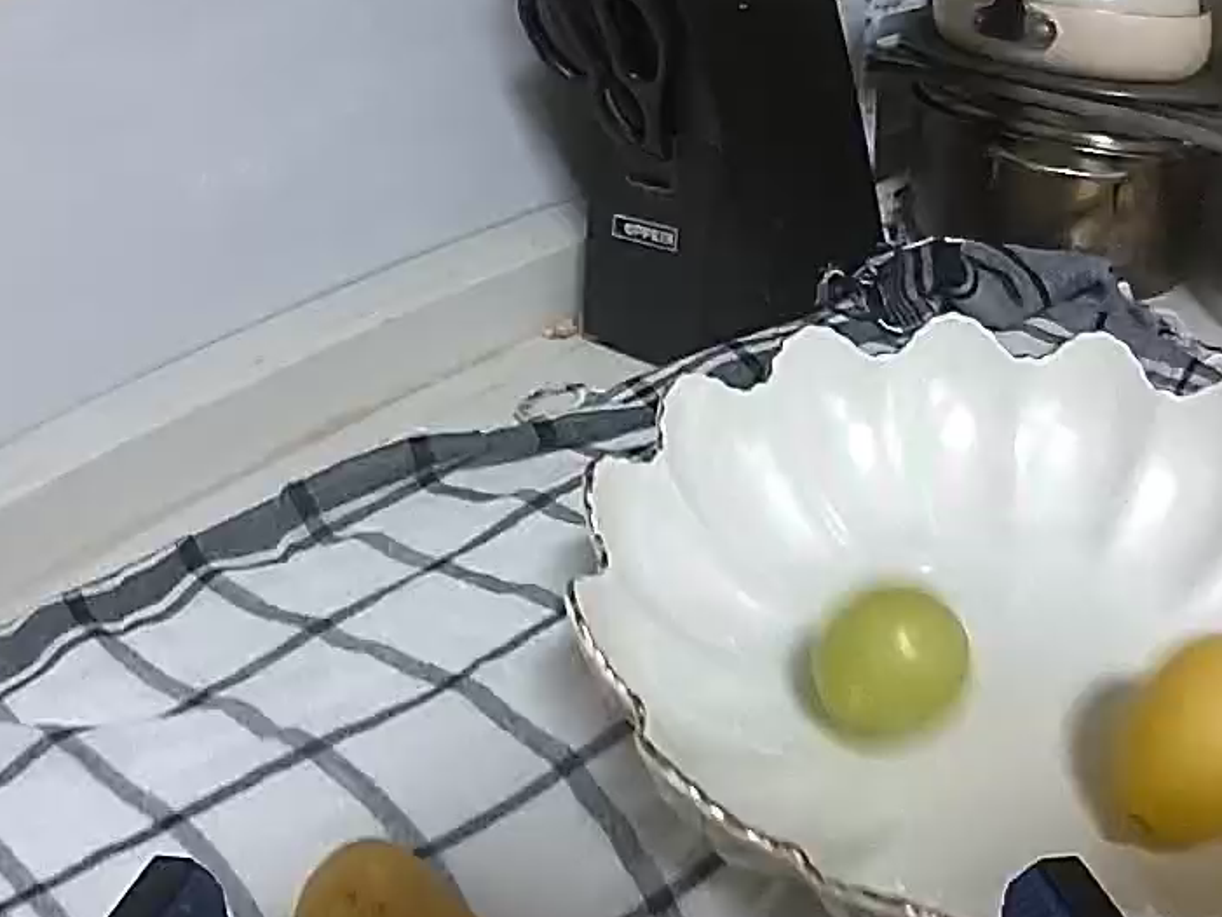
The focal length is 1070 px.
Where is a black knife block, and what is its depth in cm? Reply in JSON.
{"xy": [715, 126], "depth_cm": 45.2}
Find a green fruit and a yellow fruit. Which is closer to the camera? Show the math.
Green fruit: pixel (889, 661), depth ≈ 31.1 cm
Yellow fruit: pixel (1203, 740), depth ≈ 26.1 cm
Comparison: 26.1 < 31.1
Closer: yellow fruit
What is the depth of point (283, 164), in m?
0.446
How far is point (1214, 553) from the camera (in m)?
0.364
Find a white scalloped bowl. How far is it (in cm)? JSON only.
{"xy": [977, 457], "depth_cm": 40.6}
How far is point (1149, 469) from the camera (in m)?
0.386
